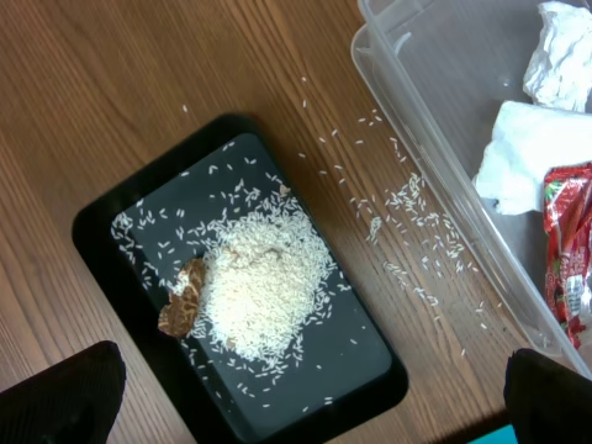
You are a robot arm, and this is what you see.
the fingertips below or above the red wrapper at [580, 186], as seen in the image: below
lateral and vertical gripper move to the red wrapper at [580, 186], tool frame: right 19.7 centimeters and down 3.4 centimeters
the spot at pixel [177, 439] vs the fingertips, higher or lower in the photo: lower
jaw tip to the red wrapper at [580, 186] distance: 28.9 centimeters
